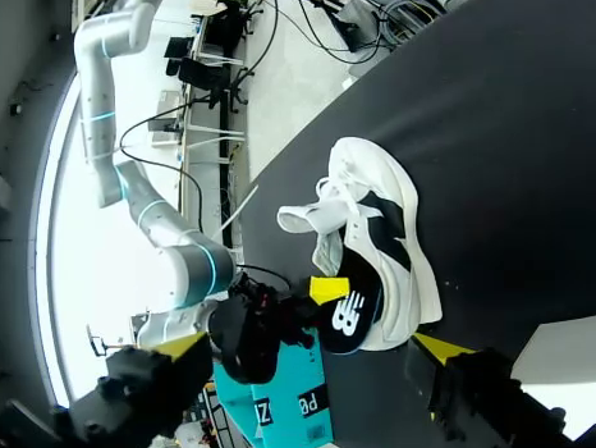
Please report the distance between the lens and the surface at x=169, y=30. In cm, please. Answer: Roughly 357.0 centimeters.
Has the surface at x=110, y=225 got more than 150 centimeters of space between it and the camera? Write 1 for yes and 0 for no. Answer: 1
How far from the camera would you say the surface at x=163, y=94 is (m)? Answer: It's about 3.429 meters away.
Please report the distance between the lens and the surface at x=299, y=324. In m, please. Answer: The depth is 0.309 meters.
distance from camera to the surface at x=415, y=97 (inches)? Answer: Close to 12.5 inches.
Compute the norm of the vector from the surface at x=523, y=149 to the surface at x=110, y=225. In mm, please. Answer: Just about 3497 millimeters.
